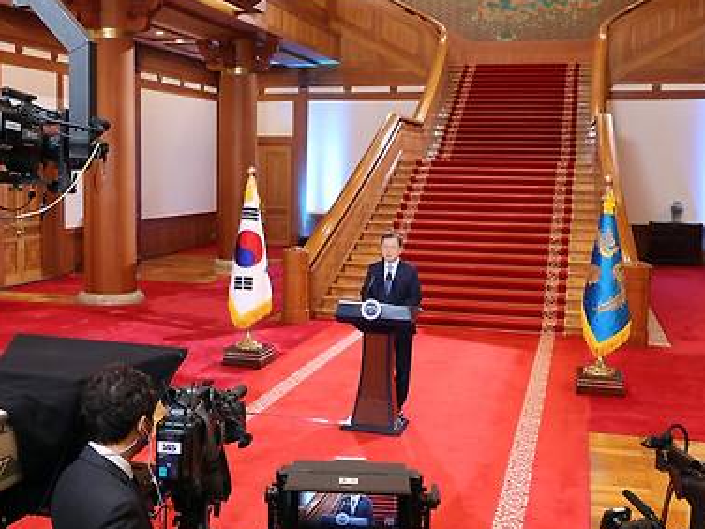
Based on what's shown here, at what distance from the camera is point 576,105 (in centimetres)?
1586

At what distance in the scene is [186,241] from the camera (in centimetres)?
1853

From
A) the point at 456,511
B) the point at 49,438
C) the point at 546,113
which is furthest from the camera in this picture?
the point at 546,113

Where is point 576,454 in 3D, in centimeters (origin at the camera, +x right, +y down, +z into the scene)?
(146, 124, 604)

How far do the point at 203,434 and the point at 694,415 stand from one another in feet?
17.9

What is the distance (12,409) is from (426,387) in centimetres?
537

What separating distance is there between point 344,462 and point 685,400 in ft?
18.3

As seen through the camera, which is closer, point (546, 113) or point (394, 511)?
point (394, 511)

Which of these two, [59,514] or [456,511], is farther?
[456,511]

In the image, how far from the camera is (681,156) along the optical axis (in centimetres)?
1743

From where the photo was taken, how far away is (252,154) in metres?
15.6

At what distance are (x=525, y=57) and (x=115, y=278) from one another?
35.2ft

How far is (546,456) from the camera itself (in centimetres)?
599

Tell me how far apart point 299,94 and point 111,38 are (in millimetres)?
8434

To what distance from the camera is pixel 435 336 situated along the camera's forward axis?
9871 mm

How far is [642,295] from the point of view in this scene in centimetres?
953

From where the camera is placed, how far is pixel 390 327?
6.32 meters

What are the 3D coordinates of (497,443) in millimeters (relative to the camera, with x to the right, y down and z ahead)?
(977, 1208, 6238)

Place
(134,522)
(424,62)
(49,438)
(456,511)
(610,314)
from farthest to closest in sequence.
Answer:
1. (424,62)
2. (610,314)
3. (456,511)
4. (49,438)
5. (134,522)

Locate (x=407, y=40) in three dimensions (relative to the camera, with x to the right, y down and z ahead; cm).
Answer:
(111, -452, 1860)

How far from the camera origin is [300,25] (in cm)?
1648

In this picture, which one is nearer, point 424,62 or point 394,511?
point 394,511

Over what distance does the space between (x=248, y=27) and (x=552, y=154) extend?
5.09m
